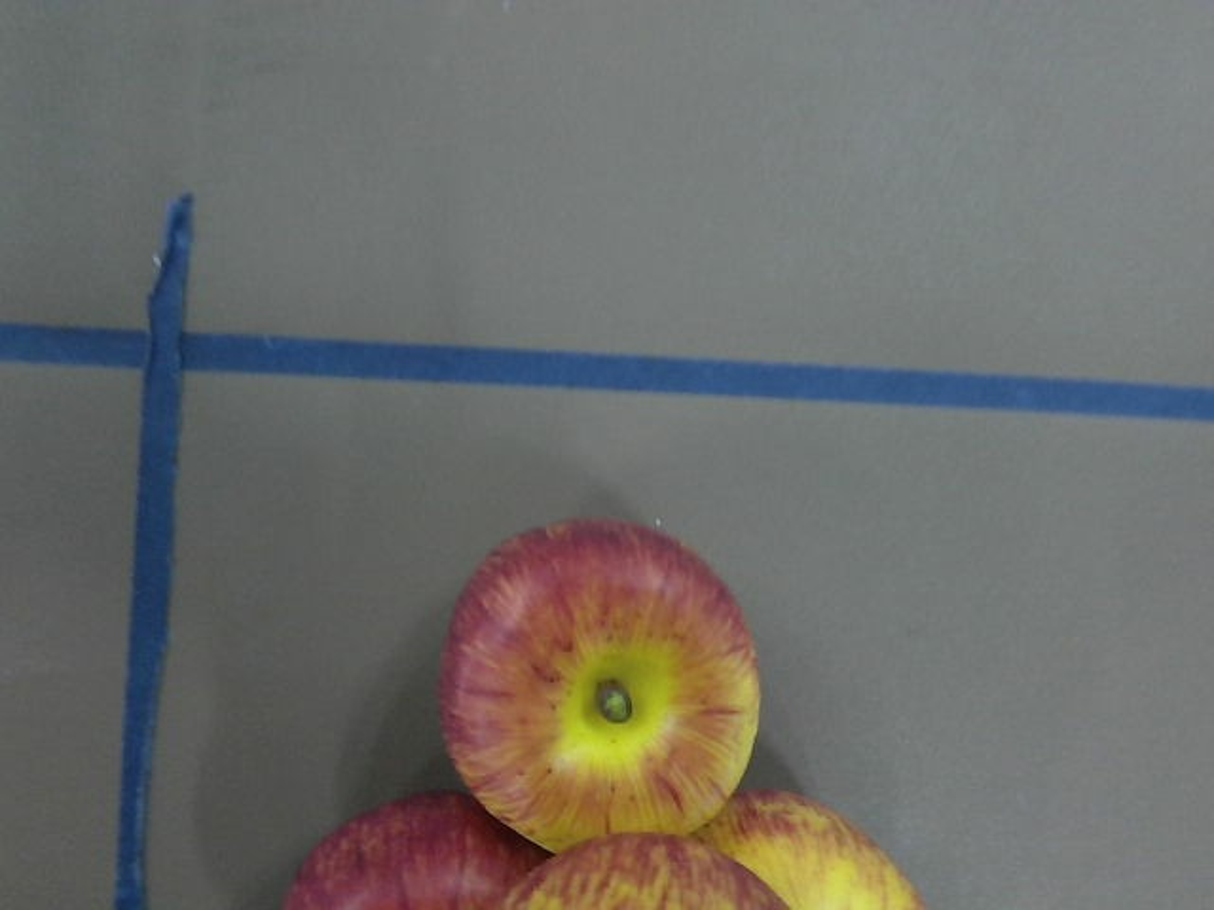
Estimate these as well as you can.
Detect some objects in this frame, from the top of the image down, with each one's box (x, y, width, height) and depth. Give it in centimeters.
red yellow apple: [440, 519, 319, 332], 16.6 cm
red yellow apple: [694, 791, 230, 119], 17.7 cm
red yellow apple: [283, 791, 265, 119], 17.1 cm

